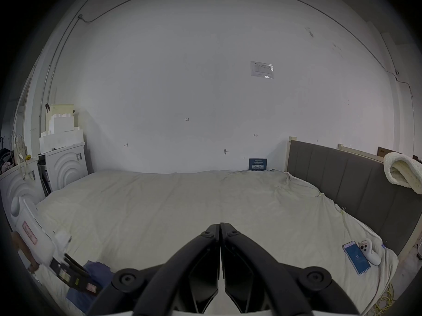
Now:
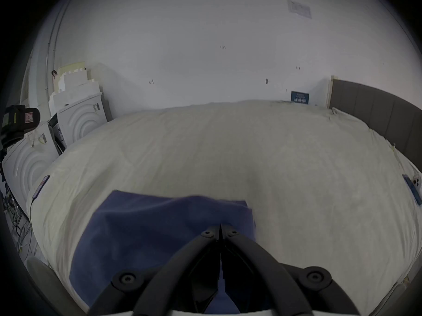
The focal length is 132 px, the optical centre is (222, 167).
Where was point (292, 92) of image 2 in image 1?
[250, 159]
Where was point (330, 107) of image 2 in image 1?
[286, 171]
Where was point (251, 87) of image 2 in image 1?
[211, 158]
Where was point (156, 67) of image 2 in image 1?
[131, 131]
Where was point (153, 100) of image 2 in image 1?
[127, 162]
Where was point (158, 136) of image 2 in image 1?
[120, 217]
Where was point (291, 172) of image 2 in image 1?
hidden
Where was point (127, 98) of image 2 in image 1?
[106, 154]
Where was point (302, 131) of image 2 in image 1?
[229, 220]
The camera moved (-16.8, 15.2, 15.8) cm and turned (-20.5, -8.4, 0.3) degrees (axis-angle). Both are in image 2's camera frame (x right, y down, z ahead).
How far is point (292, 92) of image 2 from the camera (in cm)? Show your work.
Match in image 1: (250, 159)
Lens distortion: too large to triangulate
Estimated depth: about 89.7 cm
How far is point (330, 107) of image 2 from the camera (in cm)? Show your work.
Match in image 1: (286, 171)
Lens distortion: too large to triangulate
Estimated depth: about 79.8 cm
